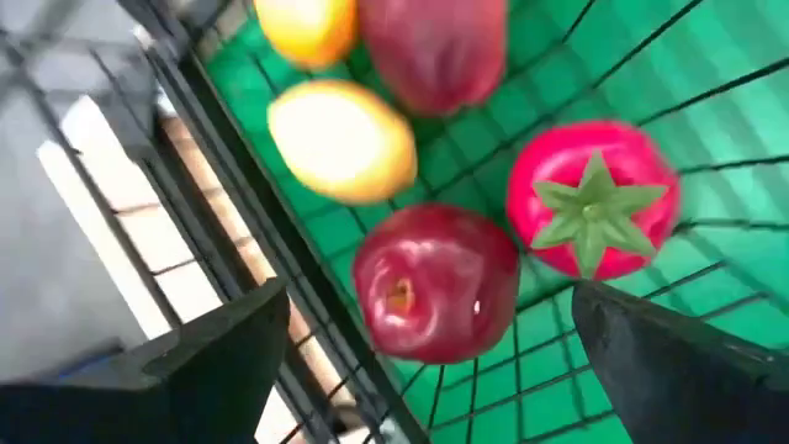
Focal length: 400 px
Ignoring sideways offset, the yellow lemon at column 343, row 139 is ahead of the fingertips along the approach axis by 9.1 centimetres.
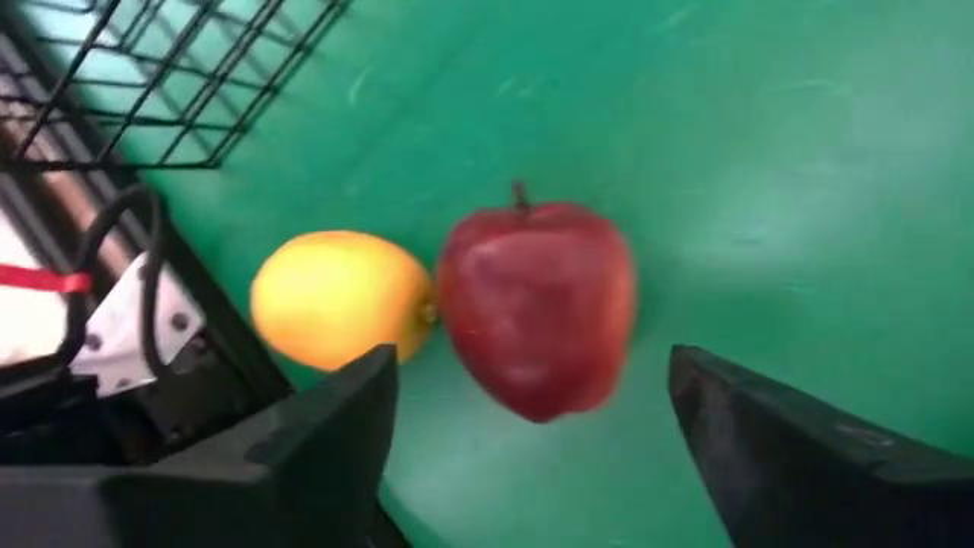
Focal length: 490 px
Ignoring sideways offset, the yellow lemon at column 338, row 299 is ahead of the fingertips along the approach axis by 6.9 centimetres.
